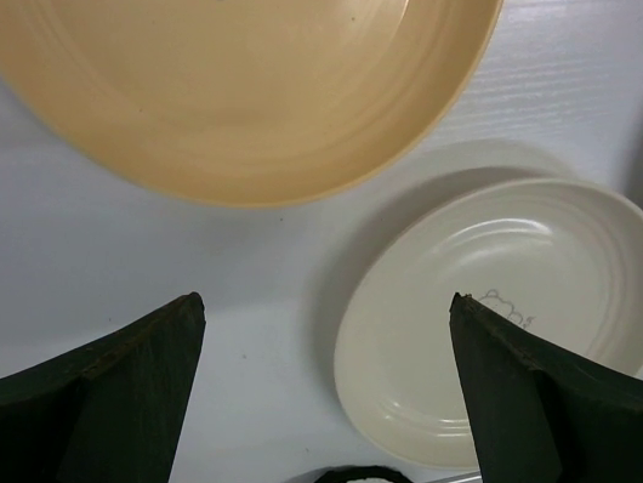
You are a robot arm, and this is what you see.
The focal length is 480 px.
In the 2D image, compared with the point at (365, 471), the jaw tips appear higher.
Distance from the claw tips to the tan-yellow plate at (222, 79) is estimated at 12 cm.
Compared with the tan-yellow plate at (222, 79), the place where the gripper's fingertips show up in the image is lower.
